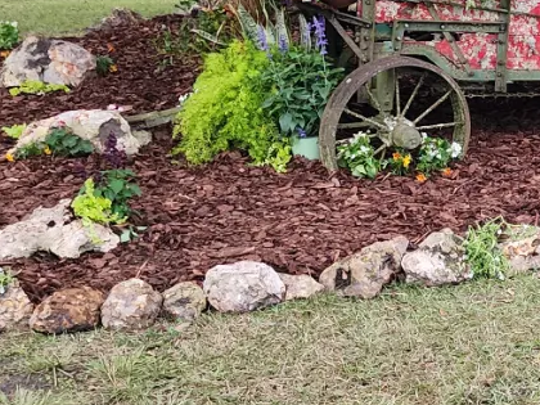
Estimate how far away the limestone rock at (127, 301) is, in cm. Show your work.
Endpoints: (101, 306), (161, 306)
Real size ≈ 19.3 cm
Apparent size = 161 − 101 = 60 px
Focal length ≈ 1230 px
Depth = focal length × real size / apparent size = 1230 × 19.3 / 60 = 395.6 cm
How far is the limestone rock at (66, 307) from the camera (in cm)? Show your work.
Endpoints: (30, 315), (102, 306)
Real size ≈ 22.7 cm
Apparent size = √((102 − 30)² + (315 − 306)²) = 73 px
Depth = focal length × real size / apparent size = 1230 × 22.7 / 73 = 382.5 cm
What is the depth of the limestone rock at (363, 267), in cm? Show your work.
Endpoints: (321, 285), (408, 243)
Real size ≈ 32.3 cm
Apparent size = √((408 − 321)² + (285 − 243)²) = 97 px
Depth = focal length × real size / apparent size = 1230 × 32.3 / 97 = 409.6 cm
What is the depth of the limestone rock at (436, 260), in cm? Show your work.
Endpoints: (400, 264), (469, 264)
Real size ≈ 23.6 cm
Apparent size = 469 − 400 = 69 px
Depth = focal length × real size / apparent size = 1230 × 23.6 / 69 = 420.7 cm
